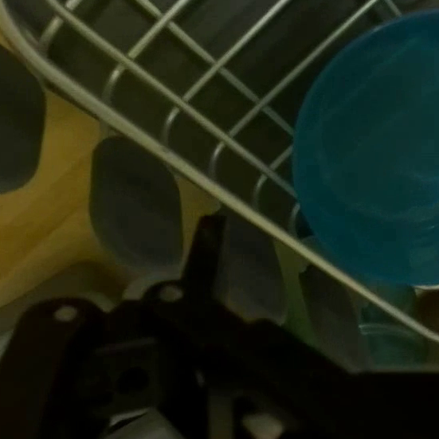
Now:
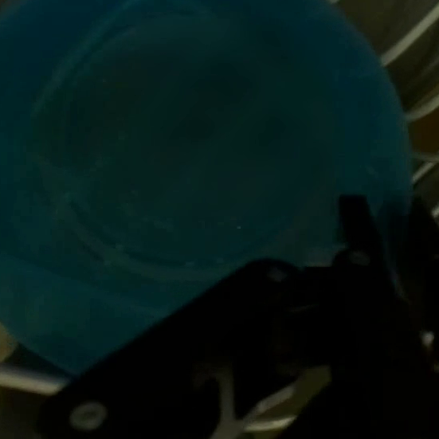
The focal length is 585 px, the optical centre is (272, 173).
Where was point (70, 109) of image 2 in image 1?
[343, 117]
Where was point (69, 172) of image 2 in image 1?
[333, 158]
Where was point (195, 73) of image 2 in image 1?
[424, 99]
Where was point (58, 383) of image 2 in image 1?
[352, 282]
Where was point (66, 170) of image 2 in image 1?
[331, 156]
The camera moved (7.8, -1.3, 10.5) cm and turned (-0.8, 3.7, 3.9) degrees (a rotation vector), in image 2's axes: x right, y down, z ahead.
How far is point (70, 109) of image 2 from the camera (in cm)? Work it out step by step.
In image 1: (343, 117)
Lens distortion: small
With the camera's turn undone = (343, 117) rotated by (0.8, -3.7, -3.9) degrees = (301, 106)
Disparity in x = 301 − 70 = 231 px
Pixels from centre = 301 − 272 = 29 px
Depth = (focal length × move right − pixels from centre × move ahead) ÷ disparity = (585 × 7.8 − 29 × 10.5) ÷ 231 = (4563 − 304.5) ÷ 231 = 4258.5 ÷ 231 = 18.4 cm
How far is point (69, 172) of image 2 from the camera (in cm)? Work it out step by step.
In image 1: (333, 158)
Lens distortion: small
With the camera's turn undone = (333, 158) rotated by (0.8, -3.7, -3.9) degrees = (294, 147)
Disparity in x = 294 − 69 = 225 px
Pixels from centre = 294 − 272 = 22 px
Depth = (focal length × move right − pixels from centre × move ahead) ÷ disparity = (585 × 7.8 − 22 × 10.5) ÷ 225 = (4563 − 231) ÷ 225 = 4332 ÷ 225 = 19.3 cm
